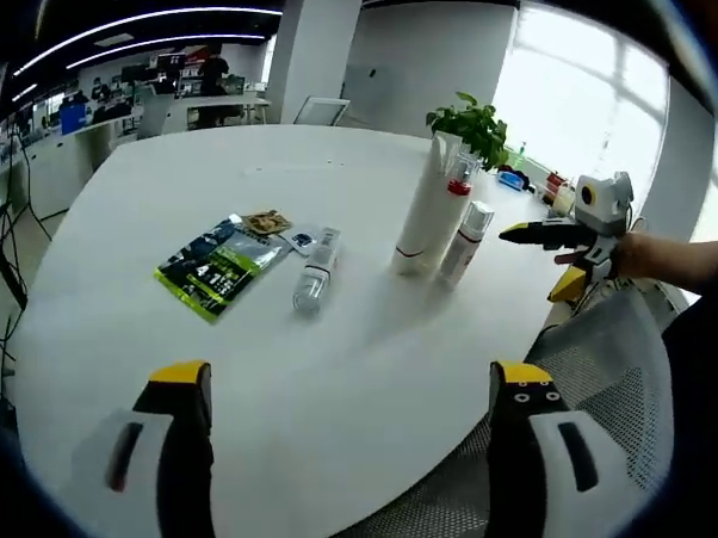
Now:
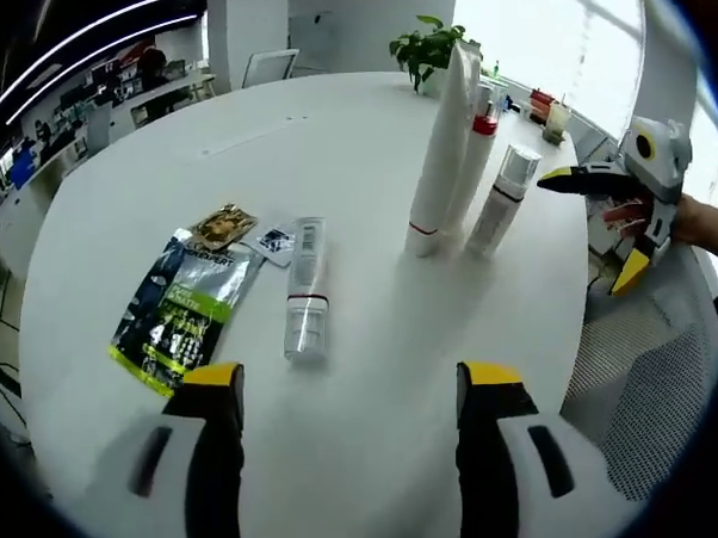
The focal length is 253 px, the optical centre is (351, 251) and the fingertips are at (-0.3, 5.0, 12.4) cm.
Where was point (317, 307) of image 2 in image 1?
[325, 277]
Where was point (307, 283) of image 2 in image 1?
[321, 262]
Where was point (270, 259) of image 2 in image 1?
[296, 249]
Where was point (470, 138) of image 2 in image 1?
[445, 195]
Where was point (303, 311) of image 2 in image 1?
[316, 276]
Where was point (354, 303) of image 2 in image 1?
[347, 293]
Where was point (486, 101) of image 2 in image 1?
[462, 172]
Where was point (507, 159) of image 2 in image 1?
[469, 211]
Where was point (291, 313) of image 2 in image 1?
[306, 275]
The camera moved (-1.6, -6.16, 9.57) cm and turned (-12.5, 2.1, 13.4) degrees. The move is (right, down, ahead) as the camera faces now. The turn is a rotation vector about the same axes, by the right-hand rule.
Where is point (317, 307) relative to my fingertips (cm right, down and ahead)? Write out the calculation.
Match in image 1: (325, 277)
Lens distortion: small
Without the rotation = (325, 277) rotated by (12.5, -2.1, -13.4) degrees = (316, 229)
Parallax in y = 229 - 307 = -78 px
Pixels from centre = 229 - 251 = -22 px
Depth = (focal length * move down - pixels from centre * move ahead) / parallax = (253 * (-6.16) - (-22) * 9.57) / (-78) = (-1558.48 - (-210.54)) / (-78) = -1347.94 / (-78) = 17.3 cm
Right of the camera = (x - centre x) * depth / focal length = (317 - 351) * 17.3 / 253 = -2.3 cm
Down from the camera = (y - centre y) * depth / focal length = (307 - 251) * 17.3 / 253 = 3.8 cm
Offset = (right, down, depth) - fingertips = (-2.3, 3.8, 17.3) - (-0.3, 5.0, 12.4) = (-2.0, -1.2, 4.9) cm
Would closing now pinch that exact spot? no
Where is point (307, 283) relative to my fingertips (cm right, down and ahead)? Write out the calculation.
Match in image 1: (321, 262)
Lens distortion: small
Without the rotation = (321, 262) rotated by (12.5, -2.1, -13.4) degrees = (308, 215)
Parallax in y = 215 - 283 = -68 px
Pixels from centre = 215 - 251 = -36 px
Depth = (focal length * move down - pixels from centre * move ahead) / parallax = (253 * (-6.16) - (-36) * 9.57) / (-68) = (-1558.48 - (-344.52)) / (-68) = -1213.96 / (-68) = 17.9 cm
Right of the camera = (x - centre x) * depth / focal length = (307 - 351) * 17.9 / 253 = -3.1 cm
Down from the camera = (y - centre y) * depth / focal length = (283 - 251) * 17.9 / 253 = 2.3 cm
Offset = (right, down, depth) - fingertips = (-3.1, 2.3, 17.9) - (-0.3, 5.0, 12.4) = (-2.8, -2.7, 5.5) cm
Would closing now pinch that exact spot? no
